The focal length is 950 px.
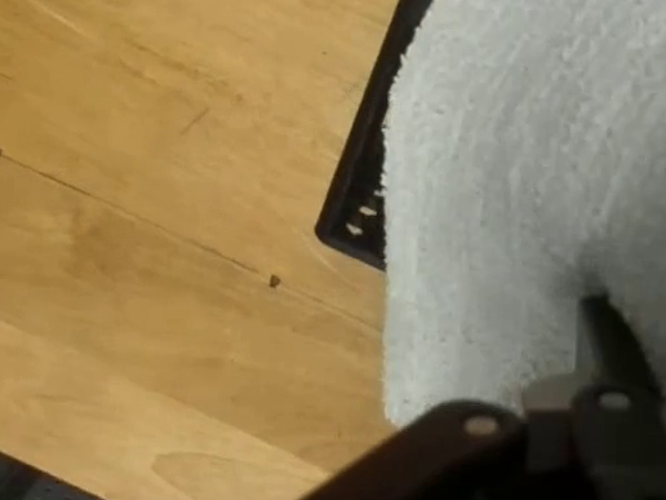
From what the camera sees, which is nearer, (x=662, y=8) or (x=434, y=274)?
(x=662, y=8)

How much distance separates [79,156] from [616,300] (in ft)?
1.065

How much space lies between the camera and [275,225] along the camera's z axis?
16.37 inches

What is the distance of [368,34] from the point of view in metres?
0.376

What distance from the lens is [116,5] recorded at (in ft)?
1.320

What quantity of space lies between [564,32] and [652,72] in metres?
0.016

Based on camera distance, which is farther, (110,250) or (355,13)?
(110,250)

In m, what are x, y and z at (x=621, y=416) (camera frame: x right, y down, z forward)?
(0.036, 0.021, 0.113)

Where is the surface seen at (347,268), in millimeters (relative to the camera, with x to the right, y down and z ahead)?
(7, 8, 413)

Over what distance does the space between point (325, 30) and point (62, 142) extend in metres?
0.130

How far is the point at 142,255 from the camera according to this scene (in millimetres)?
439

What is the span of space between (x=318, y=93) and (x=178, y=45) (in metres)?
0.060

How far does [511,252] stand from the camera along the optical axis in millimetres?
162

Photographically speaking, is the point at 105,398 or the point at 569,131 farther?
the point at 105,398

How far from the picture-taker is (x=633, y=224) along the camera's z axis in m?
0.147

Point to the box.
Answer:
(368, 163)

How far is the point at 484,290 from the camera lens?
0.551 ft

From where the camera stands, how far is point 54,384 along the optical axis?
1.563 ft
